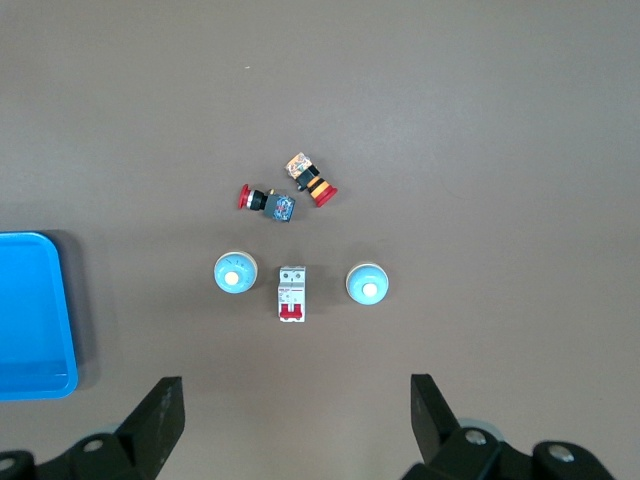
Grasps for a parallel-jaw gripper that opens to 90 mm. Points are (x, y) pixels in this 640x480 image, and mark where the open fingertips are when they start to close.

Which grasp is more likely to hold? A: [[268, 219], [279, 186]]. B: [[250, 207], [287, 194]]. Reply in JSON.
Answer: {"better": "A", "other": "too_narrow"}

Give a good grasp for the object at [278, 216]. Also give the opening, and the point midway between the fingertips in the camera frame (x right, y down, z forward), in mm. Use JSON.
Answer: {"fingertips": [[262, 219], [274, 182]], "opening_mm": 57, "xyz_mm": [-78, -59, 566]}

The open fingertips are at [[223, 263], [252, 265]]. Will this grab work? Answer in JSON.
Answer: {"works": false, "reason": "too_narrow"}

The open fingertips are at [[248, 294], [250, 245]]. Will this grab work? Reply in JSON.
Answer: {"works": true}

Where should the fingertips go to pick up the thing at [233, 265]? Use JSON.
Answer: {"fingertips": [[216, 252], [259, 286]]}

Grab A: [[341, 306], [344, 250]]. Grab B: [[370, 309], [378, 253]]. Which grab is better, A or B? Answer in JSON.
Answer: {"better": "B", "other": "slips"}

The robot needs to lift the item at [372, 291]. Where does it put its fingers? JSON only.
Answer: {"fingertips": [[341, 291], [391, 272]]}

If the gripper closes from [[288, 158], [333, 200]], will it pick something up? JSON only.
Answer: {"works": true}

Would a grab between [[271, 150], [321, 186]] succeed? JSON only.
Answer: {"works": false, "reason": "finger_hits_object"}

